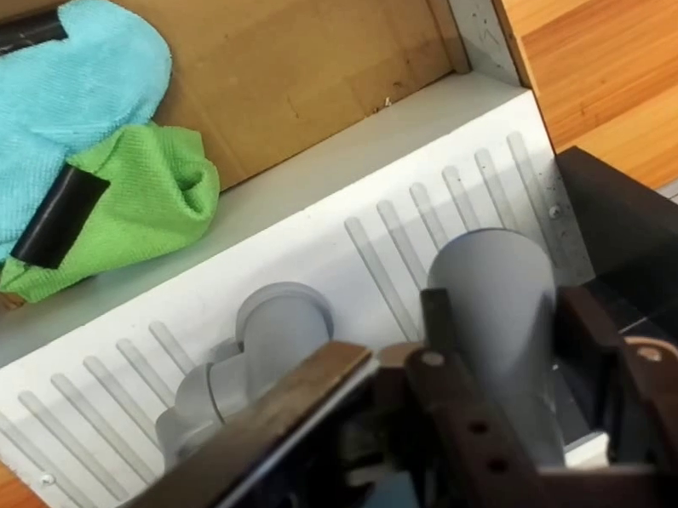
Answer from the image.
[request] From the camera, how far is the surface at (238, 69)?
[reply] roughly 367 mm
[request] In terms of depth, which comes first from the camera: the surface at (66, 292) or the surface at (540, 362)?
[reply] the surface at (540, 362)
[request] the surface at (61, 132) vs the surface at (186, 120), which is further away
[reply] the surface at (186, 120)
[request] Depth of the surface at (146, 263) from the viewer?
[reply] roughly 336 mm
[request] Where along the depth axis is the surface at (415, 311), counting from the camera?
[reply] roughly 336 mm
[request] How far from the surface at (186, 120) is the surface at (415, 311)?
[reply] roughly 173 mm
